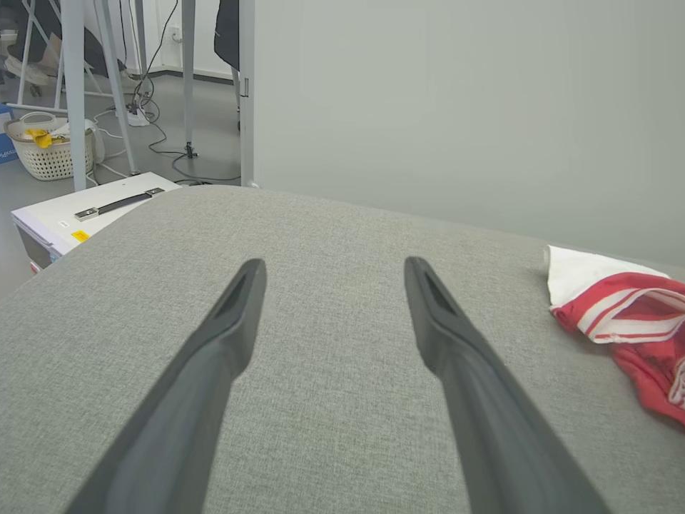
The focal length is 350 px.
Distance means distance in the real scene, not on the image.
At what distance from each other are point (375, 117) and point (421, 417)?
0.499 meters

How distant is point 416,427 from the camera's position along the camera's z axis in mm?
207

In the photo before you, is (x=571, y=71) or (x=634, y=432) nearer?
(x=634, y=432)

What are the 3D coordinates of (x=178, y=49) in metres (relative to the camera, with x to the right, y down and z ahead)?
(-1.112, -1.414, 2.225)

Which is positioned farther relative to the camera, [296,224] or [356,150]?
[356,150]

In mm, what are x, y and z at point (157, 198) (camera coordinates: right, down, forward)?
(-234, -75, 422)

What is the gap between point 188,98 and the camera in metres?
1.257

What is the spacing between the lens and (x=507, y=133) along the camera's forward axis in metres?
0.557

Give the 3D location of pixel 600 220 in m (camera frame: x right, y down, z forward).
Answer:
(0.433, -0.062, 0.599)

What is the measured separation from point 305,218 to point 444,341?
31.9 centimetres

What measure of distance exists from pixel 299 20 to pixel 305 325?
0.505 metres

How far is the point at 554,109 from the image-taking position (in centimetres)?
52.5

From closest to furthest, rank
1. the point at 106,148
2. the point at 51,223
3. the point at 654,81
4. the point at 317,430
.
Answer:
the point at 317,430 < the point at 654,81 < the point at 51,223 < the point at 106,148

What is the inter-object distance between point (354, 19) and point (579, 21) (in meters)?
0.310

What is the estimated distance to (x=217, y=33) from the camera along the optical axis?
5.067 feet

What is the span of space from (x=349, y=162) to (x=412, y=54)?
20.0 centimetres

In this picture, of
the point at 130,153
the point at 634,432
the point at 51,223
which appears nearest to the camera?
the point at 634,432

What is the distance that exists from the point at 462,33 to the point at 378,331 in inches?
18.51

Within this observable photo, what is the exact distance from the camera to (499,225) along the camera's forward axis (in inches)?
25.26

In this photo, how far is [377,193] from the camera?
0.658 meters

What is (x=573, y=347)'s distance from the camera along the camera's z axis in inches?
10.80

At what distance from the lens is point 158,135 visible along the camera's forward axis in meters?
1.429

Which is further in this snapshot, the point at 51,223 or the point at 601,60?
the point at 51,223
